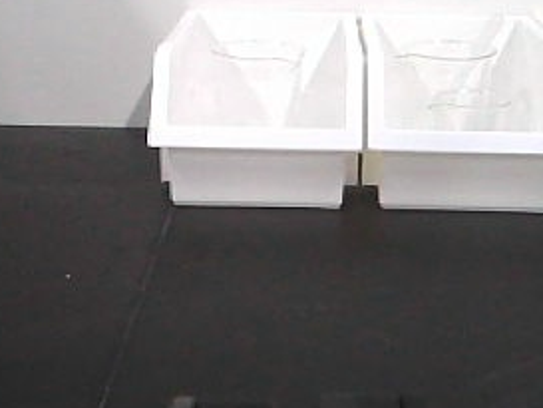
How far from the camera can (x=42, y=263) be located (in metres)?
0.614

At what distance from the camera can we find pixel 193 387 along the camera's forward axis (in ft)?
1.585

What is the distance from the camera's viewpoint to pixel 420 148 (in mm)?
672

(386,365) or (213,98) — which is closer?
(386,365)

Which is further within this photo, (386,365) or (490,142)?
(490,142)

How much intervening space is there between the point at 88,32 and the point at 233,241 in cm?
30.9

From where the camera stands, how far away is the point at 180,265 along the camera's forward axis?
61.4 centimetres

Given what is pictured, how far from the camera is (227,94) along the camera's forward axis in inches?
32.91

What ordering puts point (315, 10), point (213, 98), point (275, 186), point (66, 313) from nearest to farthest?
point (66, 313), point (275, 186), point (213, 98), point (315, 10)

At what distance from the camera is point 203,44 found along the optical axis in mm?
815

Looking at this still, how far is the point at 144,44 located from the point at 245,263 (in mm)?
325

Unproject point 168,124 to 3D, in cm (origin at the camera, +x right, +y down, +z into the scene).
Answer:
(-7.2, -5.5, 68.7)

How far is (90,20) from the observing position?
86.6cm

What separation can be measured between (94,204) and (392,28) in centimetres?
31.5

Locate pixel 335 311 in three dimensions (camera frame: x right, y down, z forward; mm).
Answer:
(36, 61, 560)

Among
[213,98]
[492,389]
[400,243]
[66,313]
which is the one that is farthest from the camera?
[213,98]

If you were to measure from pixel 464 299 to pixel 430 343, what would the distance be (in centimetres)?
6.0

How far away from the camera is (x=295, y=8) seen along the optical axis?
2.839ft

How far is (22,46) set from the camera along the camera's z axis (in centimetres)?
87.3

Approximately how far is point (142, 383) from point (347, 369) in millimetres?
103

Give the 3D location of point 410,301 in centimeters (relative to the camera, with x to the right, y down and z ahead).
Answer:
(8.1, 5.7, 57.2)

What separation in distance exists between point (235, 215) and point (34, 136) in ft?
0.837
